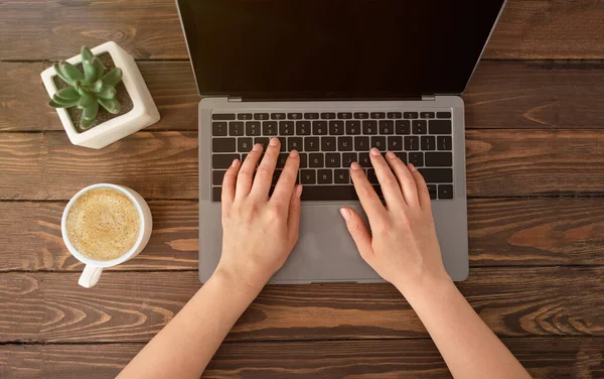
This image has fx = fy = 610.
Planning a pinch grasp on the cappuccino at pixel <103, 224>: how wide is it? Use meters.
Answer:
My estimate is 0.081 metres.
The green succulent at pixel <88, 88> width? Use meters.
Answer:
My estimate is 0.076 metres.
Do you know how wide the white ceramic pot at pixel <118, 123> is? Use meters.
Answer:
Approximately 0.099 metres.
